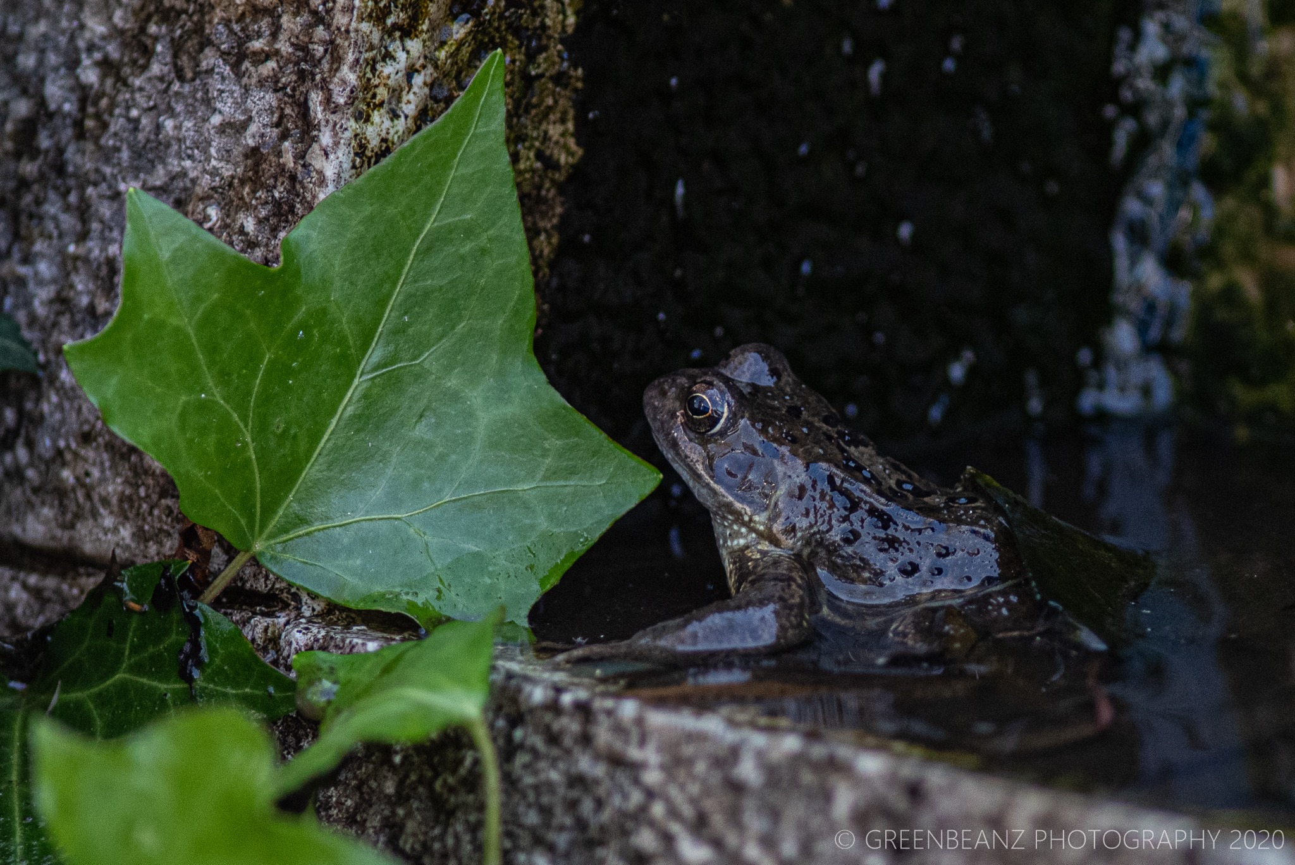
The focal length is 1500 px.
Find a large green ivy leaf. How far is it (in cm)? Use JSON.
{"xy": [367, 384], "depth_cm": 19.8}
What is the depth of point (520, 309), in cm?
19.5
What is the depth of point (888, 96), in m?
0.281
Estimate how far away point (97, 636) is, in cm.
20.6
